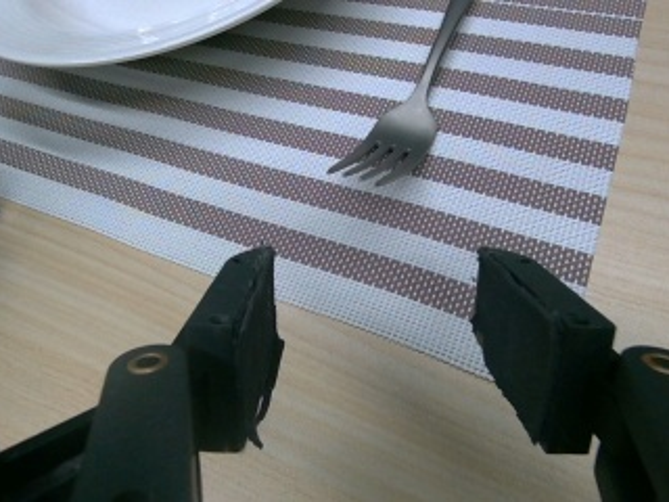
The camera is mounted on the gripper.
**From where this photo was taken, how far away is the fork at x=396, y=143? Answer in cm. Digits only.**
16.9

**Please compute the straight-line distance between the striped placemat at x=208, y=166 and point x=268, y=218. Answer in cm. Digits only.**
3.8

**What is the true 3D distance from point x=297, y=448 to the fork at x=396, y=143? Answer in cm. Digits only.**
11.0

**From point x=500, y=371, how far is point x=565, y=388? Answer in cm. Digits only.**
2.0

